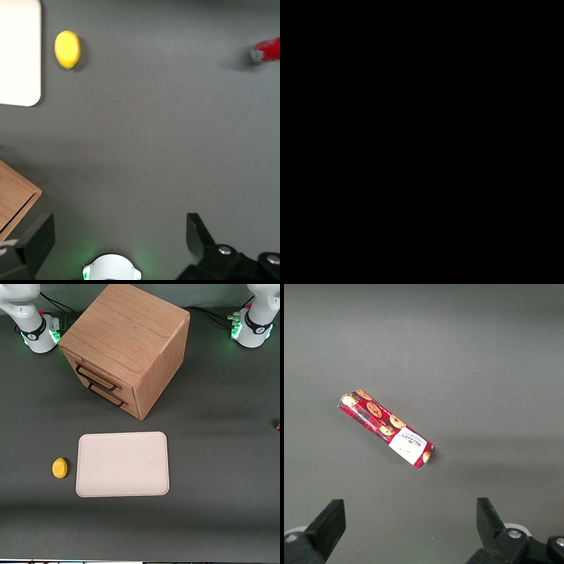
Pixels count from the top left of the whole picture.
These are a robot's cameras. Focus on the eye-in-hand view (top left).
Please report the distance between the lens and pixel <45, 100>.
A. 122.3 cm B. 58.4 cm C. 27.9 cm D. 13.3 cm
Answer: B
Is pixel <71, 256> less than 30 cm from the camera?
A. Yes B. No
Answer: B
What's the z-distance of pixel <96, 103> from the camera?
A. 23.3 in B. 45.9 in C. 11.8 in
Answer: A
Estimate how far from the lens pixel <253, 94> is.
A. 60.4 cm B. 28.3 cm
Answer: A
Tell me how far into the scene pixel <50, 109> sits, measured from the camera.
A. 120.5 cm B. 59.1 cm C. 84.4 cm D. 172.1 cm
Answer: B
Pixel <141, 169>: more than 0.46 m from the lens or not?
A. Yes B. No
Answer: A
